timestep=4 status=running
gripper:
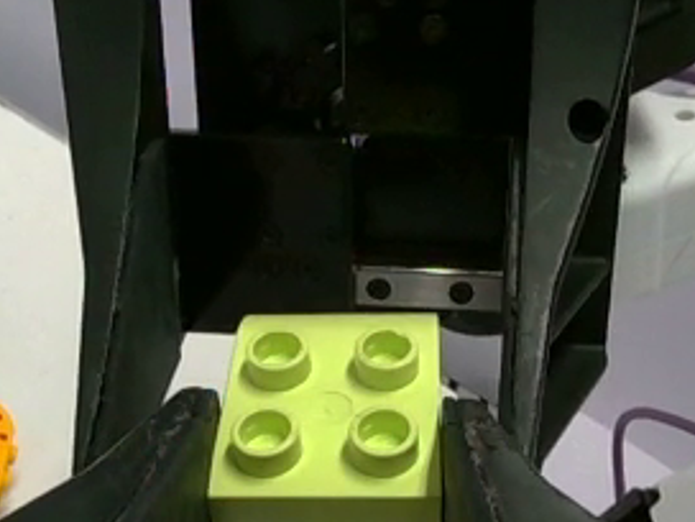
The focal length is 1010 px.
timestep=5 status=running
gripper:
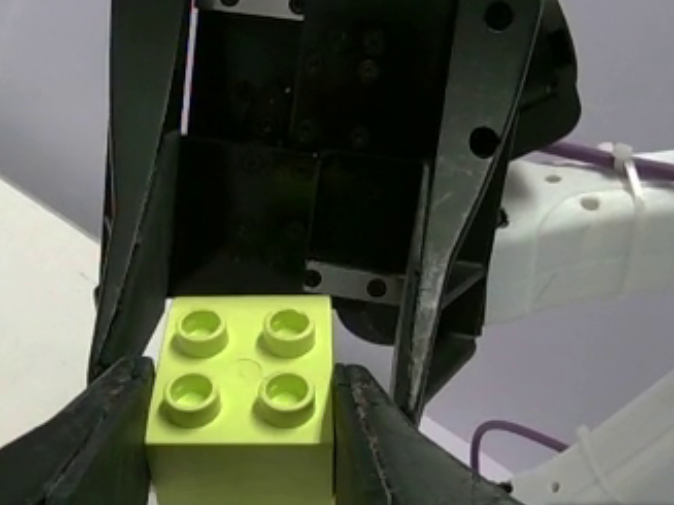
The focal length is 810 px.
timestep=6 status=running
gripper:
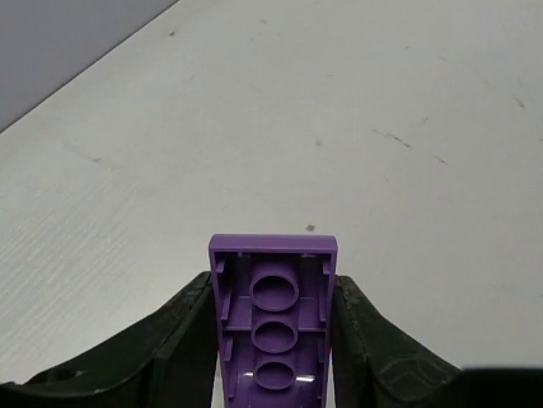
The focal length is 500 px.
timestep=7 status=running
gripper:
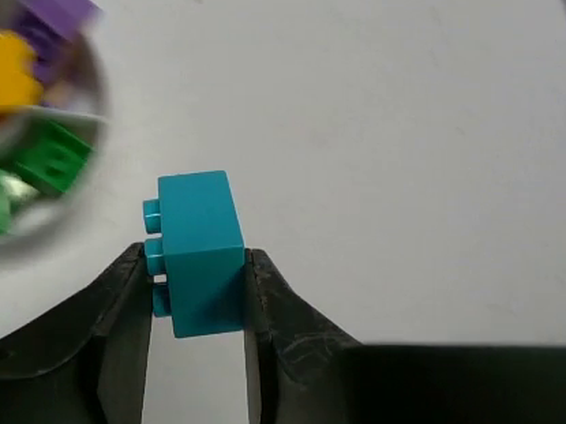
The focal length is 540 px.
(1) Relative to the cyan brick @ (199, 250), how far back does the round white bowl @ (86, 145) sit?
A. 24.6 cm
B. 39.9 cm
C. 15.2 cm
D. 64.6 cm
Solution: C. 15.2 cm
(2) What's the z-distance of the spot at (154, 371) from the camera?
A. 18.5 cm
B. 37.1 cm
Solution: B. 37.1 cm
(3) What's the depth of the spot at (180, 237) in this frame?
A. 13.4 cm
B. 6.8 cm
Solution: A. 13.4 cm
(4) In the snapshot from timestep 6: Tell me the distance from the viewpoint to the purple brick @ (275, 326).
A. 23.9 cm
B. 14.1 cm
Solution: B. 14.1 cm
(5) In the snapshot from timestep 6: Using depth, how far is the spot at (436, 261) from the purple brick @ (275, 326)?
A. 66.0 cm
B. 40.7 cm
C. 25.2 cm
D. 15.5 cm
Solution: C. 25.2 cm
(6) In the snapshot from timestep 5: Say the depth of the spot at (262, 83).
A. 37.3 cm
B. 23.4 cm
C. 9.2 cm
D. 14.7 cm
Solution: B. 23.4 cm
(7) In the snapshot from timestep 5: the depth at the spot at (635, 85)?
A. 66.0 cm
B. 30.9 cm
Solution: A. 66.0 cm
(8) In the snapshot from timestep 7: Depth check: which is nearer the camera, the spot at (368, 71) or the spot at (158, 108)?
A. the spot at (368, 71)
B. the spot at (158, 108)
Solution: B. the spot at (158, 108)
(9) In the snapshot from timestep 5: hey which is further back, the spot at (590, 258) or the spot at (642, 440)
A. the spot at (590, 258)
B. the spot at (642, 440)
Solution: B. the spot at (642, 440)
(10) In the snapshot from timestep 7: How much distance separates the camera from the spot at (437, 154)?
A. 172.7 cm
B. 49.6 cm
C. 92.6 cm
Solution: B. 49.6 cm
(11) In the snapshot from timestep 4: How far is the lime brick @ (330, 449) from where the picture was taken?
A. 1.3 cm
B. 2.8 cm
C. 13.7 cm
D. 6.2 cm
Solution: C. 13.7 cm
